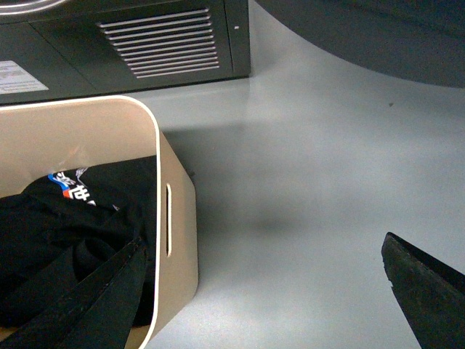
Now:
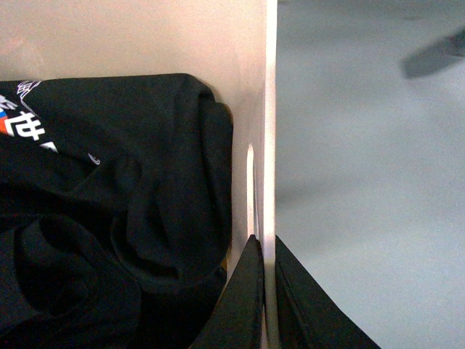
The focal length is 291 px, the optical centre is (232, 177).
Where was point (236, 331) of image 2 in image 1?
on the gripper
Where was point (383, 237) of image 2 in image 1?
[333, 227]
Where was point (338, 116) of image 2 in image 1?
[283, 141]
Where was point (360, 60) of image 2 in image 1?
[293, 98]
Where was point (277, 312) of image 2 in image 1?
on the gripper
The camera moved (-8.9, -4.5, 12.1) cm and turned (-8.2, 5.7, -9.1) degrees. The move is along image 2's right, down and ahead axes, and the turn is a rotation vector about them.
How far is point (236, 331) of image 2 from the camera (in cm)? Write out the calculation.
Match in image 1: it moves with the camera, so can't triangulate
Depth ≈ 6.3 cm
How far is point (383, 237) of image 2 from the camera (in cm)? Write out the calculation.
Match in image 1: (333, 227)
Lens distortion: small
Without the rotation = (333, 227) rotated by (8.2, -5.7, 9.1) degrees = (295, 197)
Shift in x = 295 − 383 = -88 px
Pixels from centre = 295 − 232 = 63 px
Depth = (focal length × move right − pixels from centre × move ahead) / shift = (291 × (-8.9) − 63 × 12.1) / (-88) = (-2589.9 − 762.3) / (-88) = -3352.2 / (-88) = 38.1 cm
